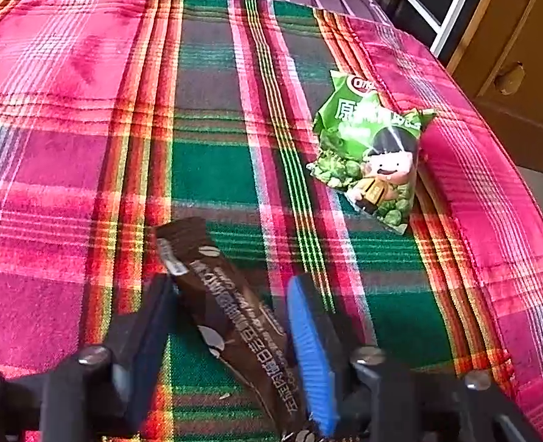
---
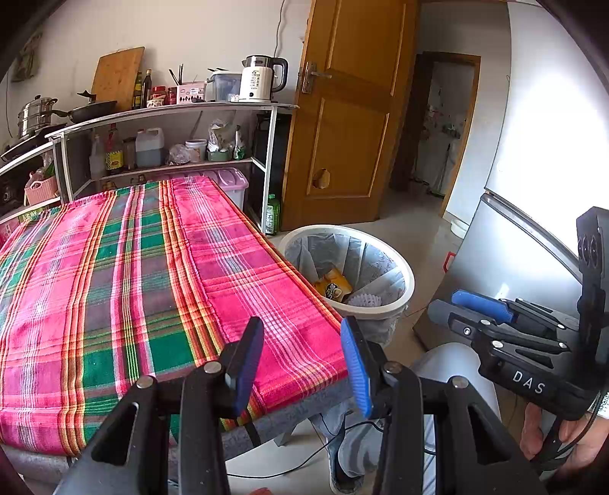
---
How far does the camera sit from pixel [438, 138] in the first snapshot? The distance from the camera to pixel [438, 138] in the first snapshot is 9.0 inches.
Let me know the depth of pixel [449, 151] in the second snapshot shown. Measured from the camera, pixel [449, 151] in the second snapshot shown is 111.4 inches away.
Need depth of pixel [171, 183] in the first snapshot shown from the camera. The z-distance from the camera to pixel [171, 183] in the first snapshot shown is 6.0 inches.
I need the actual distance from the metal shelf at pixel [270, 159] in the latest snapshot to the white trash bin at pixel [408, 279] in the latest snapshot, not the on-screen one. Straight-line distance, the metal shelf at pixel [270, 159] in the latest snapshot to the white trash bin at pixel [408, 279] in the latest snapshot: 34.6 inches.
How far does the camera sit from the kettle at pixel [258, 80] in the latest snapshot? The camera sees the kettle at pixel [258, 80] in the latest snapshot at a depth of 29.9 inches.
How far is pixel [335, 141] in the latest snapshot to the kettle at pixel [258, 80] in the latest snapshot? Straight-line distance, pixel [335, 141] in the latest snapshot to the kettle at pixel [258, 80] in the latest snapshot: 22.1 inches.
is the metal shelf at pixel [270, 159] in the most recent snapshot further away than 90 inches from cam No.
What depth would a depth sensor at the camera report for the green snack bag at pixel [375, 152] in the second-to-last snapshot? The green snack bag at pixel [375, 152] in the second-to-last snapshot is at a depth of 6.6 inches.
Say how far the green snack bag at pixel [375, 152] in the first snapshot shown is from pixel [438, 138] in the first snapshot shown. The actual distance between the green snack bag at pixel [375, 152] in the first snapshot shown and pixel [438, 138] in the first snapshot shown is close to 3.5 inches.
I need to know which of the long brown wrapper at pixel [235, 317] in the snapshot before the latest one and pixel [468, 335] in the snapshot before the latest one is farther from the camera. When the long brown wrapper at pixel [235, 317] in the snapshot before the latest one and pixel [468, 335] in the snapshot before the latest one are compared by camera distance, the farther is pixel [468, 335] in the snapshot before the latest one.
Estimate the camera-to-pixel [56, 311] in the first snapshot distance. In camera coordinates, pixel [56, 311] in the first snapshot has a depth of 4.3 inches.
